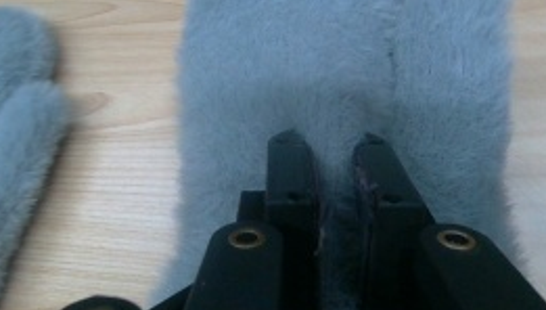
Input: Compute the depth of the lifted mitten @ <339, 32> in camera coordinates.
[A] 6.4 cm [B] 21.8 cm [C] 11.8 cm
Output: [C] 11.8 cm
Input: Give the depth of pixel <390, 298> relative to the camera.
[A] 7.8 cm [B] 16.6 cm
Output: [A] 7.8 cm
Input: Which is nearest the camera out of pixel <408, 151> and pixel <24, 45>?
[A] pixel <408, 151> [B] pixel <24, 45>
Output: [A] pixel <408, 151>
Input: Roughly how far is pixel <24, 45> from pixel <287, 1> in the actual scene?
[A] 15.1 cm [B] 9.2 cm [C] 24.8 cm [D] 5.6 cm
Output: [A] 15.1 cm
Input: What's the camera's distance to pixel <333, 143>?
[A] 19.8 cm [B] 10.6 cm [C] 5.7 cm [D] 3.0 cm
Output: [B] 10.6 cm
